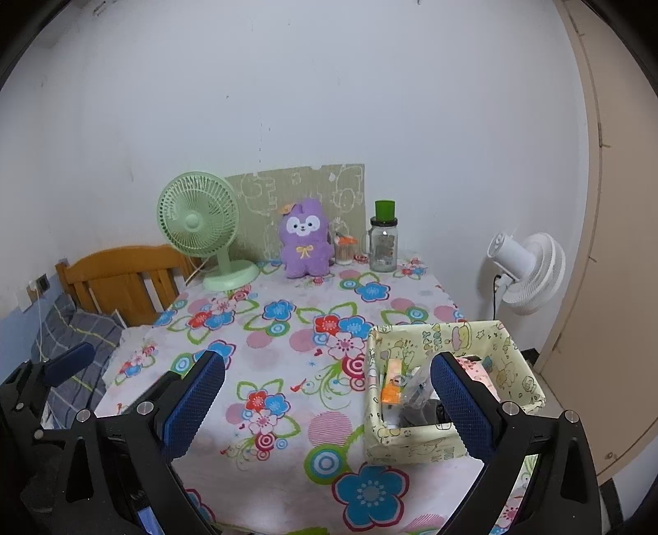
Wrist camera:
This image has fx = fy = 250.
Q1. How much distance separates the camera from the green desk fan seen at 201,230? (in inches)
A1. About 20.8 inches from the camera.

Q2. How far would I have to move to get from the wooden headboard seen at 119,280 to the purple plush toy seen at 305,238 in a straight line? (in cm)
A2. approx 81.8 centimeters

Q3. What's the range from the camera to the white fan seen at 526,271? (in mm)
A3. 616 millimeters, roughly.

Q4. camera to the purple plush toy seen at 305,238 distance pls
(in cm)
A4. Depth: 66.1 centimeters.

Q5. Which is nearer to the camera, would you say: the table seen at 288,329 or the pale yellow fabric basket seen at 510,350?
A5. That's the pale yellow fabric basket.

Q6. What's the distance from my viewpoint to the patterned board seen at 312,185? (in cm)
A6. Estimated at 70.7 centimeters.

